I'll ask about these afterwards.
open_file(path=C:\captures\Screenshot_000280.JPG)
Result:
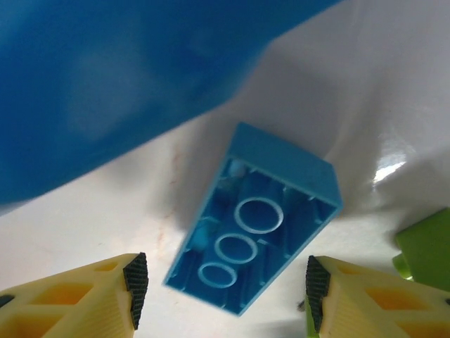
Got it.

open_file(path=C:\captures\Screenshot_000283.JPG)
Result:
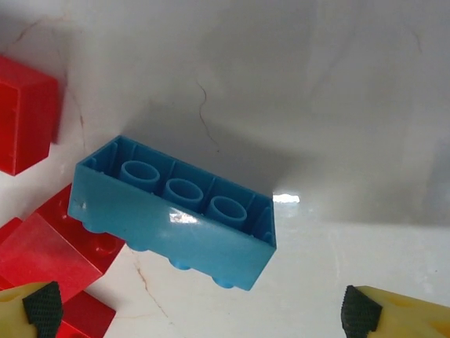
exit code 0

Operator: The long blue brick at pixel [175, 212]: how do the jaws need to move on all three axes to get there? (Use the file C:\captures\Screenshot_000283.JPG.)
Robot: You'd move 8 mm left, 26 mm up and 8 mm forward.
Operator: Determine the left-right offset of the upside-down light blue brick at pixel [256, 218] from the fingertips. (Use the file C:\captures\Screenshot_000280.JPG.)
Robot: Roughly 8 mm right.
